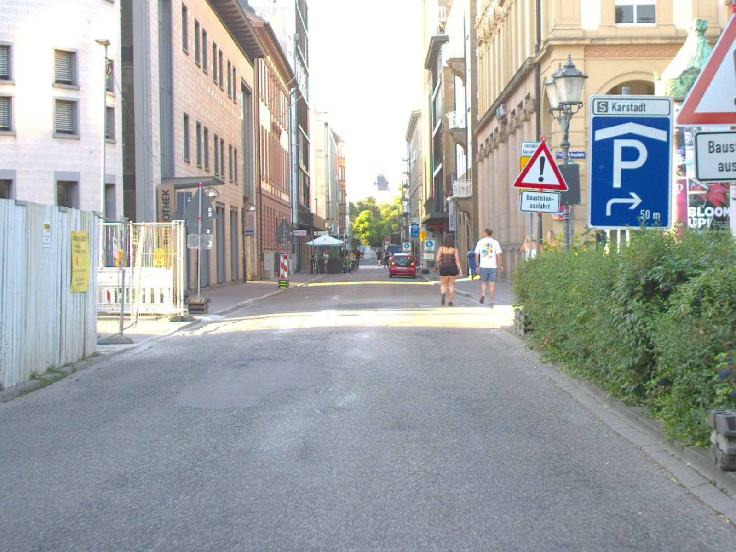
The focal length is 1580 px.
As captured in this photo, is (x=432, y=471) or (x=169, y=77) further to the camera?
(x=169, y=77)

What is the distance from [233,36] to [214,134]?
8108mm

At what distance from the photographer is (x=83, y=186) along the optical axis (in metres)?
39.1

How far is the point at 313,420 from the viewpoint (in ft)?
46.2

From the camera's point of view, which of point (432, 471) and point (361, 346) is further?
point (361, 346)

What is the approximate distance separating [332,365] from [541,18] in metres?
33.7

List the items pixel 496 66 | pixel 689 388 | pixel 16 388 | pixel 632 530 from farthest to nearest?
pixel 496 66 → pixel 16 388 → pixel 689 388 → pixel 632 530

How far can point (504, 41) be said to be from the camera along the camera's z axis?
226 ft

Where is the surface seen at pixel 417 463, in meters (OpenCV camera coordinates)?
(0.35, 1.34, 11.28)

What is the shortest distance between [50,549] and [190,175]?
42.1m

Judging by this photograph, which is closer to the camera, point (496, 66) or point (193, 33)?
point (193, 33)

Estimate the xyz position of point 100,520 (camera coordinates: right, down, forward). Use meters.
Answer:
(-1.55, 1.40, 9.13)

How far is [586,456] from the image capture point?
464 inches

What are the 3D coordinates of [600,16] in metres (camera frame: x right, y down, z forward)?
(6.60, -7.35, 44.75)

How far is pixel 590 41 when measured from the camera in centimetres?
4438

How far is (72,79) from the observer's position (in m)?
38.8

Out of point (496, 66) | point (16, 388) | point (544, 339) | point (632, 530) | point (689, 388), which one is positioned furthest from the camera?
point (496, 66)

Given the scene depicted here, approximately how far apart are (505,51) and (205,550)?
62.5 meters

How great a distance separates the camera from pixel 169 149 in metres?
45.2

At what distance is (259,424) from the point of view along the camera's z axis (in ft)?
45.2

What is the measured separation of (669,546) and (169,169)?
37906 mm

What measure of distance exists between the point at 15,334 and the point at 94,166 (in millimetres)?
22974

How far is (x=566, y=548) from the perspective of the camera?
8.22 metres
